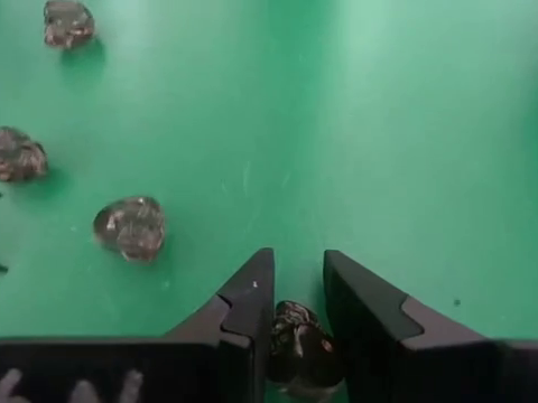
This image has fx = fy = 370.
- How far past the fingertips, in the pointing direction, is the dark skull trinket near (140, 213), in cm?
- 0.5 centimetres
- Do I correct left or right to get aligned with the dark skull trinket near (140, 213)?
- left
- How far is the dark skull trinket near (140, 213) from the tool's pointing line, up or down, in the wrist camera image, in cm?
- up: 1.4 centimetres
